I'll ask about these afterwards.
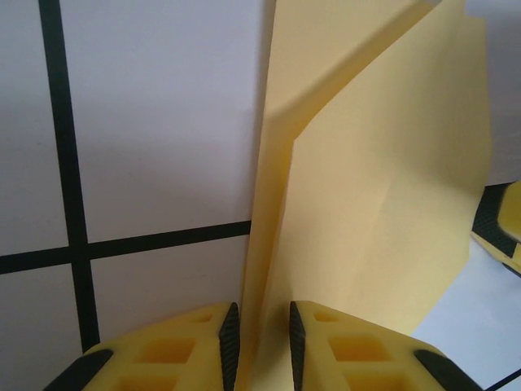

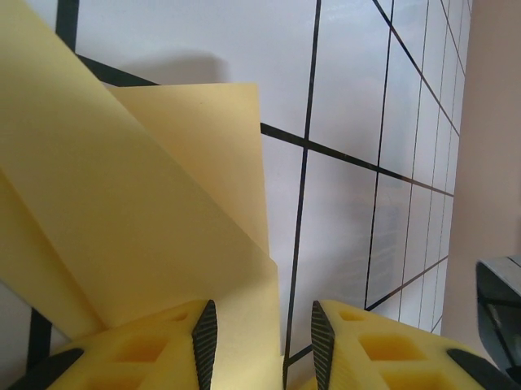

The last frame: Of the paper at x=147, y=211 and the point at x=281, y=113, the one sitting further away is the point at x=281, y=113.
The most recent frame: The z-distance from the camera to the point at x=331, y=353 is 7 cm.
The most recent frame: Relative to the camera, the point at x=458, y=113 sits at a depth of 50 cm.
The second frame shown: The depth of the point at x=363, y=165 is 20 cm.
